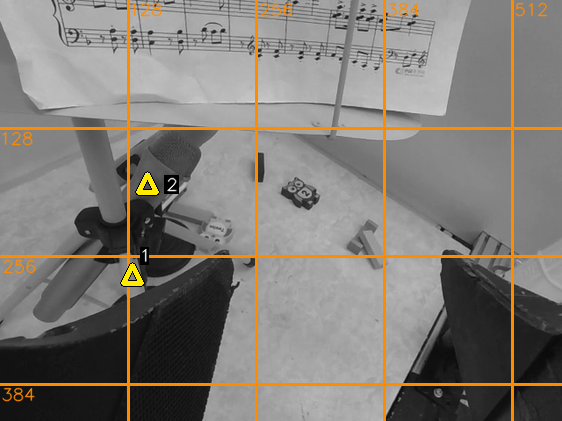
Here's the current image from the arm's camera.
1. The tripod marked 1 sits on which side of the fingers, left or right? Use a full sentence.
Relative to my fingers, the tripod marked 1 is on my left.
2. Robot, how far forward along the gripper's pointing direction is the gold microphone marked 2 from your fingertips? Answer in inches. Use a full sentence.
The forward distance from the fingertips along the gripper's pointing direction to the gold microphone marked 2 is 6.8 inches.
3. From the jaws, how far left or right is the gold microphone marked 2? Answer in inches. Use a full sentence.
Measured left/right from the fingertips, the gold microphone marked 2 sits 7.2 inches left.
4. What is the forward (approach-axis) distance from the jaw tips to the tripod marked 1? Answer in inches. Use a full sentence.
For the fingertips to be even with the tripod marked 1, the arm must advance 3.6 inches.
